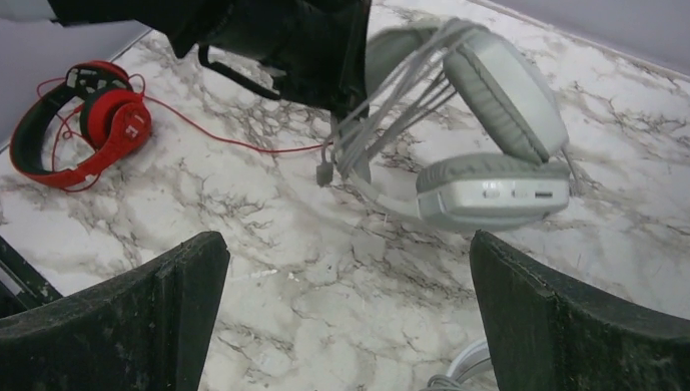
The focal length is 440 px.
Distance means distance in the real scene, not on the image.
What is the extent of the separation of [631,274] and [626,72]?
0.307 meters

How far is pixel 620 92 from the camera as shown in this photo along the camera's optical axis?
1.919 ft

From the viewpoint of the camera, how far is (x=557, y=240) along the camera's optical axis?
497 millimetres

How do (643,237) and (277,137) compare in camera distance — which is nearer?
(643,237)

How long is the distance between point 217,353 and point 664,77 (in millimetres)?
691

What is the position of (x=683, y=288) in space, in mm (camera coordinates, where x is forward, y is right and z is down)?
(455, 368, 101)

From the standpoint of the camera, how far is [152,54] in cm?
72.4

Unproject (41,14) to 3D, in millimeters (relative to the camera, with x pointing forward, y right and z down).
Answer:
(215, -149, -89)

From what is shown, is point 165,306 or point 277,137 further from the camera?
point 277,137

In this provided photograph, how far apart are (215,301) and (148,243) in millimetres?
466

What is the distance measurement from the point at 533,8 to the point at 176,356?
2.420 ft

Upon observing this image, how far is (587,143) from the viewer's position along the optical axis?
1.811ft

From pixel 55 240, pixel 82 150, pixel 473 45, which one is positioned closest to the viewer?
pixel 473 45

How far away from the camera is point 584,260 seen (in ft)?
1.583

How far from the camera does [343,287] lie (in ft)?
1.646

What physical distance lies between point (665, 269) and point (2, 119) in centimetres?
94.1

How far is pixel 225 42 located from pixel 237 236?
1.048 feet

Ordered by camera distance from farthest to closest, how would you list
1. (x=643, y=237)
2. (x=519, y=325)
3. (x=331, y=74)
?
(x=643, y=237)
(x=331, y=74)
(x=519, y=325)

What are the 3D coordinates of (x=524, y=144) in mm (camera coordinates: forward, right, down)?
(309, 130, -37)

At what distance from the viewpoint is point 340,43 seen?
0.327m

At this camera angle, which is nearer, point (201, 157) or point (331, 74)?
point (331, 74)

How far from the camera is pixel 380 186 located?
21.92 inches

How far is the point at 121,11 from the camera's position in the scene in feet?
0.730
